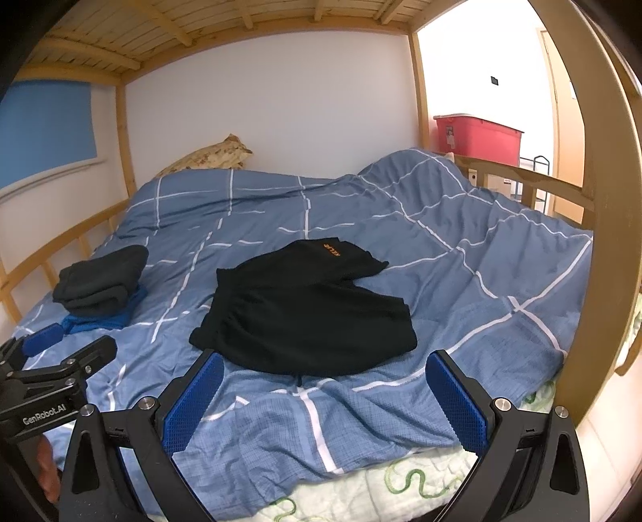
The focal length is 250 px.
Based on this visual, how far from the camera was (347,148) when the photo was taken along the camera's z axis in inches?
50.43

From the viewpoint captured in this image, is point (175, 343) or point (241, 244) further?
point (241, 244)

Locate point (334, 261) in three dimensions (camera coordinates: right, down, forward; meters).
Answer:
(0.019, -0.031, 0.518)

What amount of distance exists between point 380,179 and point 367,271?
2.567 feet

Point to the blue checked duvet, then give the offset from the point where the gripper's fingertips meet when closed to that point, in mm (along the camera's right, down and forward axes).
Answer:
[462,257], offset (264, -73, 297)

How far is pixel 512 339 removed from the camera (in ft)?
0.732

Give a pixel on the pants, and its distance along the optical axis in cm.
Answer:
(305, 313), 36.7 cm

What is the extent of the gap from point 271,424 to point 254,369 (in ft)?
0.285

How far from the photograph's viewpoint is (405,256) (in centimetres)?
51.0

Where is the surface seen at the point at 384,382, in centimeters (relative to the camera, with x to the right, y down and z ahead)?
(6.3, 11.2, 24.0)

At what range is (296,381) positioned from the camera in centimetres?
27.0

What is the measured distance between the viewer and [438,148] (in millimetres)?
1271

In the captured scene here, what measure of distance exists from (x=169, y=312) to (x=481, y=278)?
581mm

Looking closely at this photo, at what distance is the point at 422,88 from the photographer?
3.523ft

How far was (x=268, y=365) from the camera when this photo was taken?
0.888ft

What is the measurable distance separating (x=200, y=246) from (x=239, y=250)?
5.35 inches

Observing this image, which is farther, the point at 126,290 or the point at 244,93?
the point at 244,93

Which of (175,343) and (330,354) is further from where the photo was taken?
(175,343)

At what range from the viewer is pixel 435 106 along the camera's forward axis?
114.8cm
